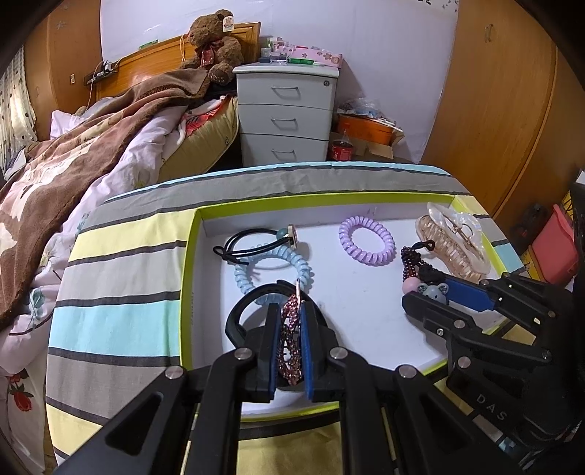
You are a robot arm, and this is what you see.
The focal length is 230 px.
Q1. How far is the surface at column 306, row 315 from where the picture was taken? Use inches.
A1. 4.2 inches

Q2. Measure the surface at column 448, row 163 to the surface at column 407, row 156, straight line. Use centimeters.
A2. 42.8 centimeters

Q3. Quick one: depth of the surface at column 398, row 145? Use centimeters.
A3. 118.0 centimeters

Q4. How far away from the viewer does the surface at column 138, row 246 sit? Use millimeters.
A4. 183 millimeters

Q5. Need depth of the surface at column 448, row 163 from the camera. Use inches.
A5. 32.8 inches

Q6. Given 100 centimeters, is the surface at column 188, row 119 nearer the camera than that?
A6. yes

